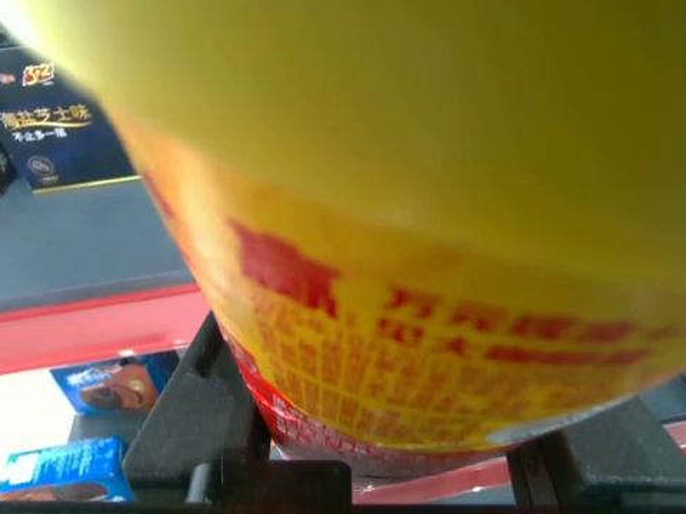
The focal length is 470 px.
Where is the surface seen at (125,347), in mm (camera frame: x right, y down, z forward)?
(-134, 56, 286)

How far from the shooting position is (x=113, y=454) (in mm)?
514

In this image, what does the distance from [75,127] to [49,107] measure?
0.061 feet

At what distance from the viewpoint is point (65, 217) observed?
0.325m

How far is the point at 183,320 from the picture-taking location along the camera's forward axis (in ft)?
0.924

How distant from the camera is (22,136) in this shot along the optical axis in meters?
0.312

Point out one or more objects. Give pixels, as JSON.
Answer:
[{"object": "yellow-and-red round pack", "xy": [456, 214]}]

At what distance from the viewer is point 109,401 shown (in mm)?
611

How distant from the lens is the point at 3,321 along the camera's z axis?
10.55 inches

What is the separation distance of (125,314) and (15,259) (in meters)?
0.091

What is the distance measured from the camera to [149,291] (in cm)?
27.7

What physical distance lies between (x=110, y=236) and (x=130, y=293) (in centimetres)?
5.6

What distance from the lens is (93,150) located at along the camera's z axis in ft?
1.077

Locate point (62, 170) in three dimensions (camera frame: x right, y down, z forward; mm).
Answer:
(-203, -62, 334)

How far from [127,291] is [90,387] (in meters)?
0.390
